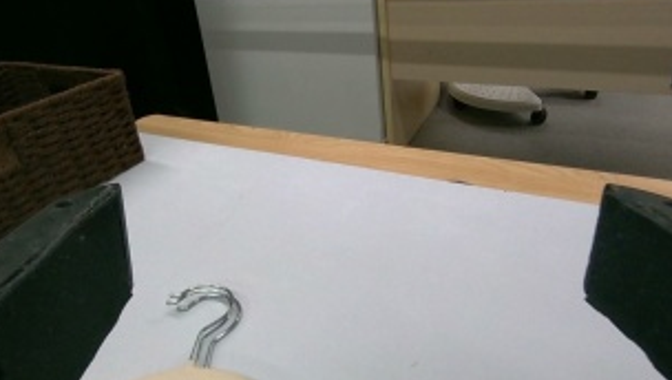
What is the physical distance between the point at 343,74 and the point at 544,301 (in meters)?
1.38

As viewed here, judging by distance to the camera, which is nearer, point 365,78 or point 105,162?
point 105,162

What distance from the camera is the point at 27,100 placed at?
26.22 inches

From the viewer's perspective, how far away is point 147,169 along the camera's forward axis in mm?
586

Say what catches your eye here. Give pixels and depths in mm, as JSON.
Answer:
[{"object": "hook", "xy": [211, 321], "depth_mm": 358}]

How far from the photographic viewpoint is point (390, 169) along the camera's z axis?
556 millimetres

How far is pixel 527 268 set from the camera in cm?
37.2

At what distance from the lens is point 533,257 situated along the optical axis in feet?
1.25

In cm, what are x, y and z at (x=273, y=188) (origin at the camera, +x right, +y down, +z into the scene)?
(-6.8, -0.1, 51.3)

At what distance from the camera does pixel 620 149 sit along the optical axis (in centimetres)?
165.6

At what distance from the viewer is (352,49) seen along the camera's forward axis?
61.79 inches

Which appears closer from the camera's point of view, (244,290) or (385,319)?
(385,319)

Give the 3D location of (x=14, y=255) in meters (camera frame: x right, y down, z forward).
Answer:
(-0.045, 0.009, 0.065)

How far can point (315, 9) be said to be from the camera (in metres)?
1.55

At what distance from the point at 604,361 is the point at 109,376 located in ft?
1.04

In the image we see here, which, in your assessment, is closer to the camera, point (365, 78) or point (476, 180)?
point (476, 180)

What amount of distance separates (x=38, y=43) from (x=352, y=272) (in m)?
1.22

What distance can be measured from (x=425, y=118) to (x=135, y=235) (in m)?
1.68
